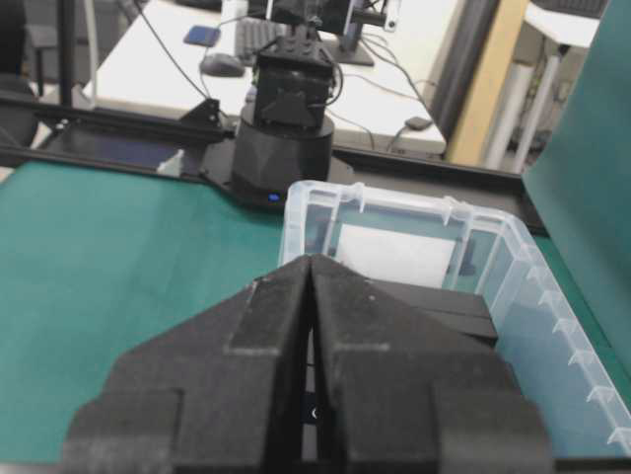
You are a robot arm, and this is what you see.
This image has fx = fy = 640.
depth to the spot at 182,374	3.4 in
depth to the spot at 48,384	19.6 in
depth to the spot at 219,325	4.2 in
depth to the spot at 26,353	20.7 in
depth to the spot at 231,209	30.5 in
